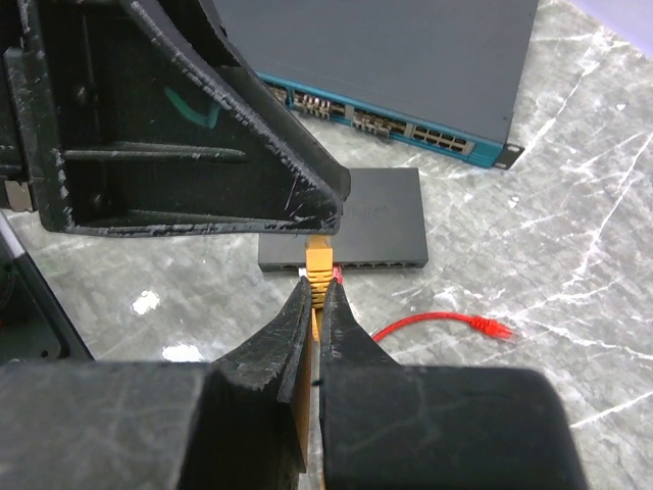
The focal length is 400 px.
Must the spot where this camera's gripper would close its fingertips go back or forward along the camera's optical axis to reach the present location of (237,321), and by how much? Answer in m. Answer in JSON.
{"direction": "forward", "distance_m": 0.227}

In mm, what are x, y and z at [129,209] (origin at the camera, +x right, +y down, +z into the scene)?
(-67, -11, 130)

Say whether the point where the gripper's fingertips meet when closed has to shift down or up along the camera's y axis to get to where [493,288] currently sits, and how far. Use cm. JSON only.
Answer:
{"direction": "down", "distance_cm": 2.6}

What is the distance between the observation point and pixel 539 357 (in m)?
0.367

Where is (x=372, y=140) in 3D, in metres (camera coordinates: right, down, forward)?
(0.043, -0.114, 0.447)

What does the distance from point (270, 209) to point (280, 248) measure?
9.86 inches

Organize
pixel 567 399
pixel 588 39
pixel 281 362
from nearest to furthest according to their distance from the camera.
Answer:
1. pixel 281 362
2. pixel 567 399
3. pixel 588 39

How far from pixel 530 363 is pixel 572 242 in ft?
0.444

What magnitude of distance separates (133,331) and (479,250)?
13.50 inches

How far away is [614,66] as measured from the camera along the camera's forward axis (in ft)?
1.601

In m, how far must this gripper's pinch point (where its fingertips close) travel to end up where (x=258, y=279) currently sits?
0.252

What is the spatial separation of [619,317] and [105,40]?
1.480 ft

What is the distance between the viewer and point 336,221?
0.131m

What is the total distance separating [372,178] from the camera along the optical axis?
0.403 meters

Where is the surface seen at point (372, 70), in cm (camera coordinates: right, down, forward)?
(4.1, -18.4, 42.7)

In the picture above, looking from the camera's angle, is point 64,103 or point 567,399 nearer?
point 64,103

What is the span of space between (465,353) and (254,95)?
307 mm

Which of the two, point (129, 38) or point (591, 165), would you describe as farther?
point (591, 165)

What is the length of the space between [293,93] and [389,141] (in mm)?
117

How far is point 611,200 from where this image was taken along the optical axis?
42.4cm

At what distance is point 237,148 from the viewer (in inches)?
4.78

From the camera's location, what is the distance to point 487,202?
422mm

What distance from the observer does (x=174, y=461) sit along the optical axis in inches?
1.15

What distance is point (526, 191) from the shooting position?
0.427 m

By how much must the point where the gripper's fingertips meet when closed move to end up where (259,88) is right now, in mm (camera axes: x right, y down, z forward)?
(-23, -77, 3)

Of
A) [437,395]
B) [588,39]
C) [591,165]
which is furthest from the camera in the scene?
[588,39]

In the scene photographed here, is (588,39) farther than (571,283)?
Yes
